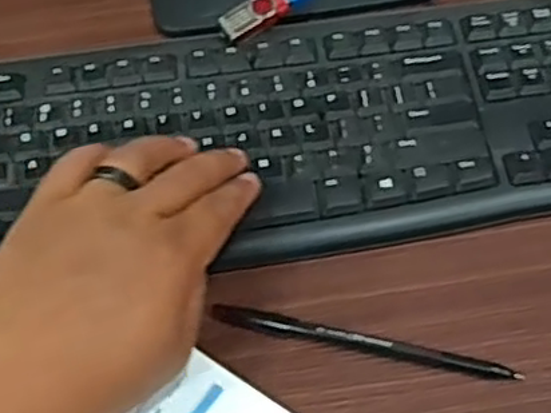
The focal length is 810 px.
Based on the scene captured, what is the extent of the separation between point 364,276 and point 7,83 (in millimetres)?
239

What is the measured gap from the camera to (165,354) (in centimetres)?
32.9

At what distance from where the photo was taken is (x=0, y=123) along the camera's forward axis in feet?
1.515

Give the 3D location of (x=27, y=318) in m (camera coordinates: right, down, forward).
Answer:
(-0.092, 0.042, 0.307)

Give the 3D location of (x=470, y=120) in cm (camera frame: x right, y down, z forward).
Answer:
(10.7, -4.7, 44.1)

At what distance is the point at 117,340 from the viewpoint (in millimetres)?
315

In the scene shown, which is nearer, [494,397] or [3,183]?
[494,397]

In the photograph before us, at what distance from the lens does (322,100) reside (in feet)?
1.494

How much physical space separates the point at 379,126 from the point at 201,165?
0.114m

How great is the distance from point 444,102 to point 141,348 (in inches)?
8.91

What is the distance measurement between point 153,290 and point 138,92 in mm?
177

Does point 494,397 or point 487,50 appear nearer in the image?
point 494,397

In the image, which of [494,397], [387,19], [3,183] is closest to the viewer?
[494,397]

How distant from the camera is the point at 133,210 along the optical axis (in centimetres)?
33.9

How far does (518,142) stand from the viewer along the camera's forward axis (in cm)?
43.2

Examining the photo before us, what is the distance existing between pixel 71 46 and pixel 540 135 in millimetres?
294

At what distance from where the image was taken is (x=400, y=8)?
497 mm

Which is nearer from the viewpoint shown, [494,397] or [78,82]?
[494,397]

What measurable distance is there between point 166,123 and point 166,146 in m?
0.067

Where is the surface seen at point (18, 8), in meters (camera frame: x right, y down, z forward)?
(-0.170, -0.131, 0.546)

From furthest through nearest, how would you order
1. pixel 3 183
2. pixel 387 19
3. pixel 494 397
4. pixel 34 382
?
pixel 387 19 > pixel 3 183 > pixel 494 397 > pixel 34 382

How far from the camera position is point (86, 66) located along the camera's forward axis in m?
0.484

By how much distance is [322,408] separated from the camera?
376 mm
